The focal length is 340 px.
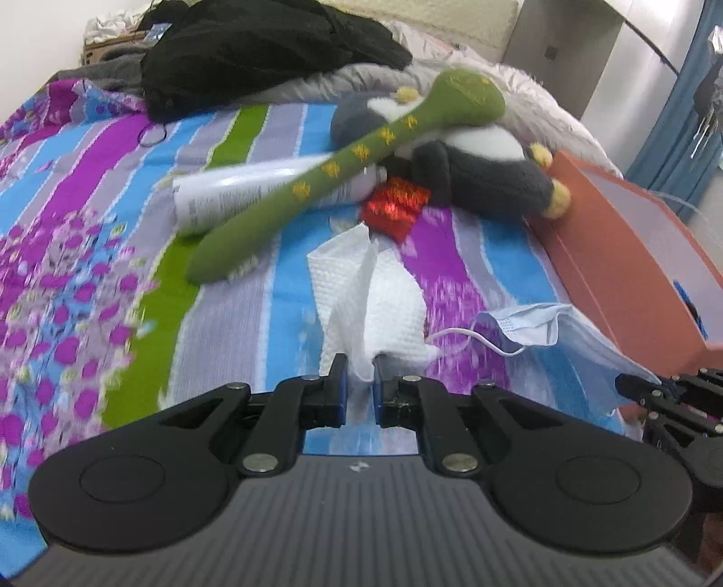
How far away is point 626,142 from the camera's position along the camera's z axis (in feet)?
5.291

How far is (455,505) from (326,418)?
5.4cm

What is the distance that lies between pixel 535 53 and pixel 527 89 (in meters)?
1.019

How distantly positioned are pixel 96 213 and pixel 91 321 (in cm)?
15.4

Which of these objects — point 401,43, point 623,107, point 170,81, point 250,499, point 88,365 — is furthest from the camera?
point 623,107

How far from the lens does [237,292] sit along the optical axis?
0.854ft

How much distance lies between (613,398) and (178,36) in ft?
2.565

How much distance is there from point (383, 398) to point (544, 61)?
2410 millimetres

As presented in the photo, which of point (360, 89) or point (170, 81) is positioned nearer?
point (170, 81)

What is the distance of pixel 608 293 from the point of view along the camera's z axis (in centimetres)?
29.1

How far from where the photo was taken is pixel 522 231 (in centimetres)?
41.8

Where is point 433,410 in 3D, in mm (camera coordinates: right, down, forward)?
(19, 33, 84)

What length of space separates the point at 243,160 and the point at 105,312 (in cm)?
25.1

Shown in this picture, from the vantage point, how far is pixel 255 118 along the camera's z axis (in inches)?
18.32

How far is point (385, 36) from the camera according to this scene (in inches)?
30.14

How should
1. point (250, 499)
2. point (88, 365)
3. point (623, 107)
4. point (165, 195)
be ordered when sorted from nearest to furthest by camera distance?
1. point (250, 499)
2. point (88, 365)
3. point (165, 195)
4. point (623, 107)

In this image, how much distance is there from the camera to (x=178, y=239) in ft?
0.940

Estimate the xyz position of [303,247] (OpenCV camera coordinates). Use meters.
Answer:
(-0.053, -0.033, 0.311)

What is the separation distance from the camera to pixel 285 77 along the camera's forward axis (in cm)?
48.5

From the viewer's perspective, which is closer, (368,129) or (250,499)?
(250,499)

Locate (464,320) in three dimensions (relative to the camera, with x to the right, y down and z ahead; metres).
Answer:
(0.091, 0.033, 0.288)

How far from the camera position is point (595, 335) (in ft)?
0.684

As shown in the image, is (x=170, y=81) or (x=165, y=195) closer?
(x=165, y=195)
